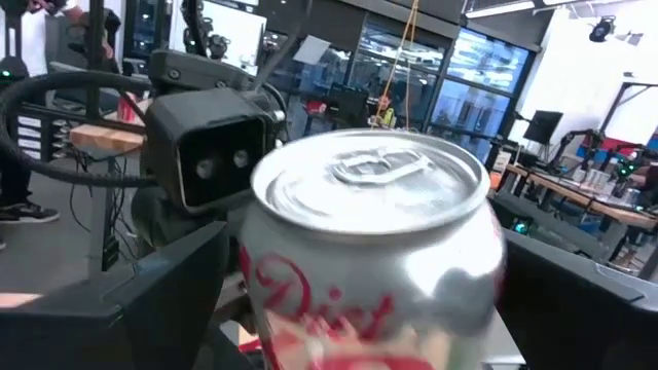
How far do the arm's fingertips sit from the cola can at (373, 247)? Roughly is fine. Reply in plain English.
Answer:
From the end effector fingertips to the cola can at (373, 247) it is 5 cm.
